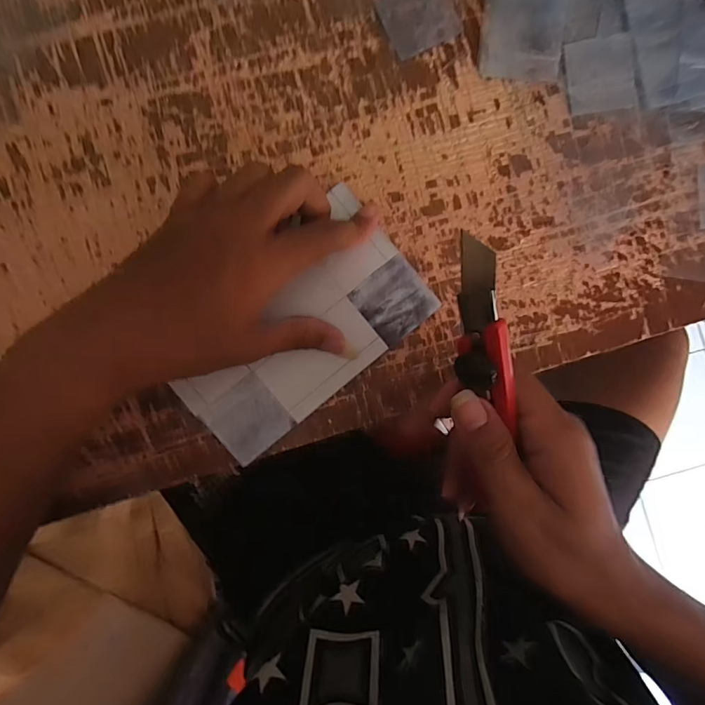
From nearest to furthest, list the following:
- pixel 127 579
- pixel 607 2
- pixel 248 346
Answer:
1. pixel 248 346
2. pixel 607 2
3. pixel 127 579

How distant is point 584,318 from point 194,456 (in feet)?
0.927

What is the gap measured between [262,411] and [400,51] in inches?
10.20

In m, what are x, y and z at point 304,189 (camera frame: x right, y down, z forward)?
(-0.027, -0.094, 0.247)

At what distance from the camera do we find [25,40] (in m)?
0.285

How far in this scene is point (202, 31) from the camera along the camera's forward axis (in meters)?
0.284

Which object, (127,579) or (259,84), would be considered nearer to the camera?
(259,84)

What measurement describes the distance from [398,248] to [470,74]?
129 mm

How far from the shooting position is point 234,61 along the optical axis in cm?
28.5

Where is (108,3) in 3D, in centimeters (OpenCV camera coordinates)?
(-16.1, -23.1, 28.4)

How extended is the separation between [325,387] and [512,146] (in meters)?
0.207

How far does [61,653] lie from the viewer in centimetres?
84.8

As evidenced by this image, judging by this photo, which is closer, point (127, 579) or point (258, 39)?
point (258, 39)

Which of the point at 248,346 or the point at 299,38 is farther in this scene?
the point at 299,38

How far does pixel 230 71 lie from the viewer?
28.5 cm

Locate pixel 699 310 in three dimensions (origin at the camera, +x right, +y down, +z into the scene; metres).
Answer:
(0.242, -0.030, 0.290)

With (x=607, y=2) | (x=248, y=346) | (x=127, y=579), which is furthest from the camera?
(x=127, y=579)

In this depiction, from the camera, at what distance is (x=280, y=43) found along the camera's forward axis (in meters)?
0.284

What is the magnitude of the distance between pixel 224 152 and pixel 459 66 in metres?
0.169

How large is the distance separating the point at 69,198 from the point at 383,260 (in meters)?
0.210

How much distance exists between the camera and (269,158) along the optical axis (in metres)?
0.287

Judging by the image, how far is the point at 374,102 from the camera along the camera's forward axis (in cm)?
28.5

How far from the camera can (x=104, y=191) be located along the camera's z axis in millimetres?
286
